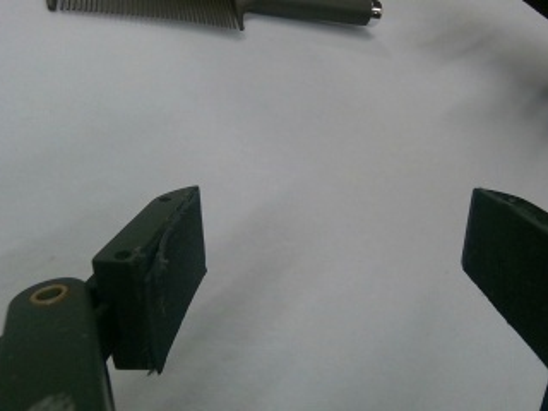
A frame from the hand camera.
Q: Which sits further from the lens, point (x=218, y=346) or point (x=122, y=136)?
A: point (x=122, y=136)
Q: please estimate depth for point (x=350, y=127)
I need it in centimetres.
A: 22.6 centimeters
Q: Which object has the greater depth, point (x=405, y=19) or point (x=387, y=197)?
A: point (x=405, y=19)
Q: Let me know the depth of point (x=26, y=67). I need it in centimetres.
A: 17.7 centimeters
